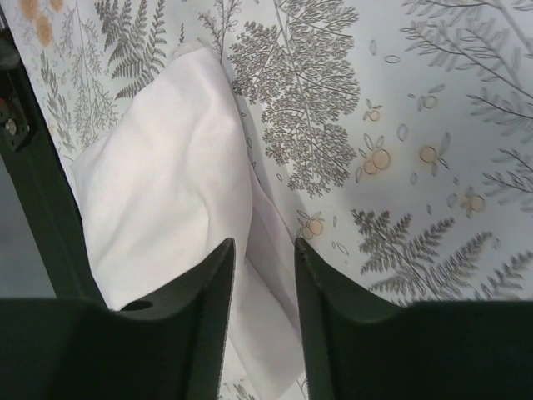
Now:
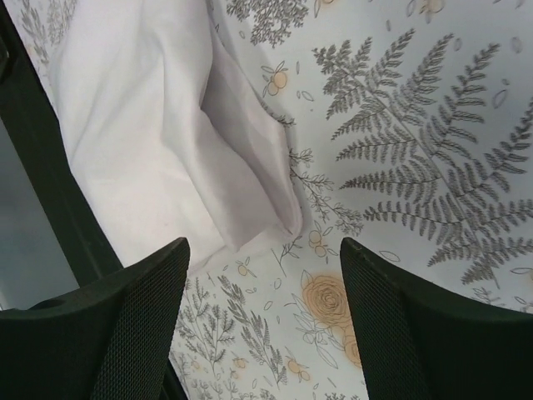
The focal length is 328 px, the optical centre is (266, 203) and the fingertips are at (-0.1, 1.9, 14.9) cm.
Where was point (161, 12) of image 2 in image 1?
[207, 169]
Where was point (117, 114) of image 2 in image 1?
[149, 241]
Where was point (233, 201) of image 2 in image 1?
[268, 354]
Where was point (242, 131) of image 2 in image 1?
[273, 267]
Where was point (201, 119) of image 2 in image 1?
[243, 282]
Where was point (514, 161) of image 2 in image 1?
out of view
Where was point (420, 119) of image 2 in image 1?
[454, 297]
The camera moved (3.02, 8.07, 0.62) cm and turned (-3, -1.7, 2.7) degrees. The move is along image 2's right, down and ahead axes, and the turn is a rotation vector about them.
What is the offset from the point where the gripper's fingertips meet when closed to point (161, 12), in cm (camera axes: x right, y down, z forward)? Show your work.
Match in image 1: (207, 169)
Lens distortion: small
Without the rotation = (207, 169) rotated by (3, 1.7, -2.7) degrees = (215, 154)
Parallax in y = 154 − 12 = 142 px
Pixels from centre = 154 − 203 = -49 px
Depth = (focal length × move down − pixels from centre × move ahead) / parallax = (328 × 8.07 − (-49) × 0.62) / 142 = (2646.96 − (-30.38)) / 142 = 2677.34 / 142 = 18.9 cm
Right of the camera = (x − centre x) × depth / focal length = (161 − 266) × 18.9 / 328 = -6.1 cm
Down from the camera = (y − centre y) × depth / focal length = (12 − 203) × 18.9 / 328 = -11.0 cm
Offset = (right, down, depth) − fingertips = (-6.1, -11.0, 18.9) − (-0.1, 1.9, 14.9) = (-6.0, -12.9, 4.0) cm
Between the fingers? no
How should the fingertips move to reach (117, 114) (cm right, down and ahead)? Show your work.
Match in image 1: (149, 241)
Lens distortion: small
Without the rotation = (149, 241) rotated by (3, 1.7, -2.7) degrees = (162, 229)
Parallax in y = 229 − 114 = 115 px
Pixels from centre = 229 − 203 = 26 px
Depth = (focal length × move down − pixels from centre × move ahead) / parallax = (328 × 8.07 − 26 × 0.62) / 115 = (2646.96 − 16.12) / 115 = 2630.84 / 115 = 22.9 cm
Right of the camera ≈ -10.6 cm
Down from the camera ≈ -6.3 cm
Offset = (right, down, depth) − fingertips = (-10.6, -6.3, 22.9) − (-0.1, 1.9, 14.9) = (-10.5, -8.2, 8.0) cm
Between the fingers? no
